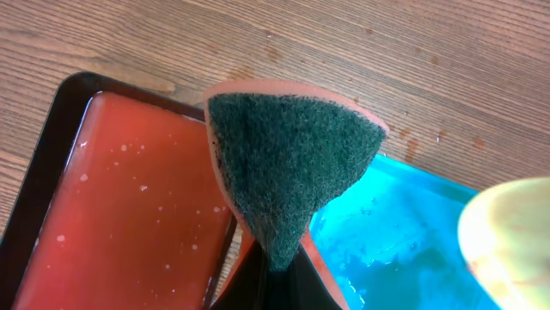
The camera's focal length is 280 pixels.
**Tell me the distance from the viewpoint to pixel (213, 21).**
~29.8 cm

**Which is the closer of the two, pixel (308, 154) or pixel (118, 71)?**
pixel (308, 154)

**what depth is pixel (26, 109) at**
~27.8 cm

